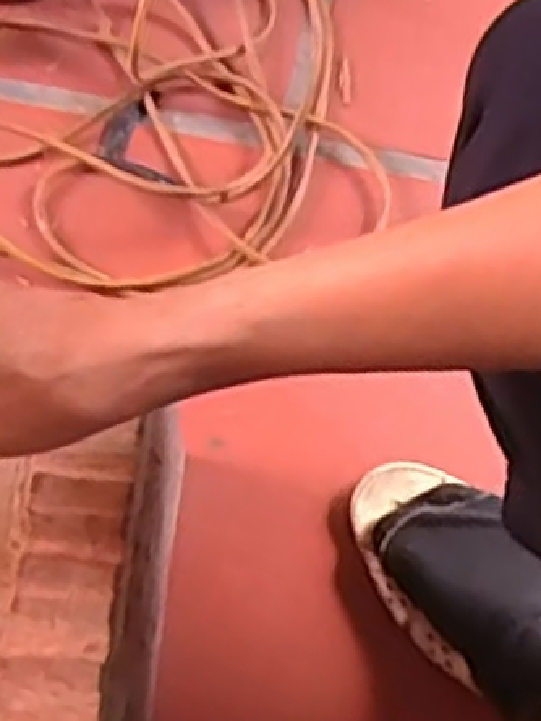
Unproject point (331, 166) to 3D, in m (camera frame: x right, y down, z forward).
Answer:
(0.043, -0.138, 0.775)

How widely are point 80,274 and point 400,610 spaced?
0.933 ft

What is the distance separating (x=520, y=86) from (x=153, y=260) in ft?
1.282

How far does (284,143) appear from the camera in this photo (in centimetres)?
76.1

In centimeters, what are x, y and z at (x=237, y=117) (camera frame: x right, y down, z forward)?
(-2.3, -17.3, 77.0)

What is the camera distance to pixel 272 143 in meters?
0.761

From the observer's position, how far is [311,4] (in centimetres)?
79.4

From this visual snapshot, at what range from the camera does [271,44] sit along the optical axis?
30.75 inches

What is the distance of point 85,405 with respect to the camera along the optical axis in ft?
1.136

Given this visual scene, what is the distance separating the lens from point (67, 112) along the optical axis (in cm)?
77.5

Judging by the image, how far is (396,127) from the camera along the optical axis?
2.548ft

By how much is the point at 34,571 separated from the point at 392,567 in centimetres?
26.2

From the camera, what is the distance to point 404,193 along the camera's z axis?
75.6cm

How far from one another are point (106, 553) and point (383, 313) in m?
0.176

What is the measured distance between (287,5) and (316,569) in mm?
403

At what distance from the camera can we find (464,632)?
2.059 ft

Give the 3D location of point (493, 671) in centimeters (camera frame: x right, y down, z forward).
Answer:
(11.7, 16.3, 61.5)
